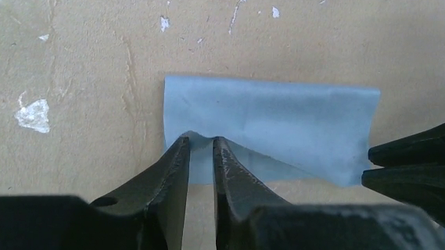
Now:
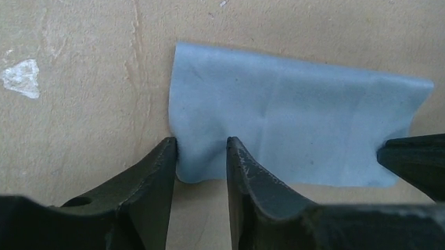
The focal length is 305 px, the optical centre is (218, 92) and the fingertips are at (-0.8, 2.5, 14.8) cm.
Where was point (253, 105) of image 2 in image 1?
[233, 122]
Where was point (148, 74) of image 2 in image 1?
[143, 103]
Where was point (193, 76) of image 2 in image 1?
[182, 101]
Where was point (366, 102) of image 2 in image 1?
[328, 111]
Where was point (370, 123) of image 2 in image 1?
[334, 128]
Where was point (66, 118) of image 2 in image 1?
[73, 148]
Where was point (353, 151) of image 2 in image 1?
[323, 153]
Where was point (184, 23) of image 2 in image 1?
[169, 59]
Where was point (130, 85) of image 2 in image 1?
[128, 114]
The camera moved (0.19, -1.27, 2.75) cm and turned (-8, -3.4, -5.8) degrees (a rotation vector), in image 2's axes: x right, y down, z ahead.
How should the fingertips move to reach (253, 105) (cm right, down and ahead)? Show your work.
In image 1: (233, 122)
Lens distortion: small
With the camera's turn undone = (233, 122) rotated by (8, 3.4, 5.8) degrees = (250, 82)
Shift in y = 82 - 105 = -23 px
Pixels from centre = 82 - 92 = -10 px
Depth = (focal length × move down - pixels from centre × move ahead) / shift = (305 × (-1.27) - (-10) × 2.75) / (-23) = (-387.35 - (-27.5)) / (-23) = -359.85 / (-23) = 15.6 cm
Right of the camera = (x - centre x) × depth / focal length = (253 - 218) × 15.6 / 305 = 1.8 cm
Down from the camera = (y - centre y) × depth / focal length = (105 - 92) × 15.6 / 305 = 0.7 cm
From the fingertips = (right, down, depth) - fingertips = (1.8, 0.7, 15.6) - (-0.8, 2.5, 14.8) = (2.6, -1.8, 0.8) cm
Would the fingertips close on that exact spot? no
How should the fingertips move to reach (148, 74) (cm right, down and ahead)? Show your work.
In image 1: (143, 103)
Lens distortion: small
With the camera's turn undone = (143, 103) rotated by (8, 3.4, 5.8) degrees = (163, 54)
Shift in y = 54 - 74 = -20 px
Pixels from centre = 54 - 92 = -38 px
Depth = (focal length × move down - pixels from centre × move ahead) / shift = (305 × (-1.27) - (-38) × 2.75) / (-20) = (-387.35 - (-104.5)) / (-20) = -282.85 / (-20) = 14.1 cm
Right of the camera = (x - centre x) × depth / focal length = (148 - 218) × 14.1 / 305 = -3.2 cm
Down from the camera = (y - centre y) × depth / focal length = (74 - 92) × 14.1 / 305 = -0.8 cm
From the fingertips = (right, down, depth) - fingertips = (-3.2, -0.8, 14.1) - (-0.8, 2.5, 14.8) = (-2.4, -3.3, -0.7) cm
Would the fingertips close on that exact spot? no
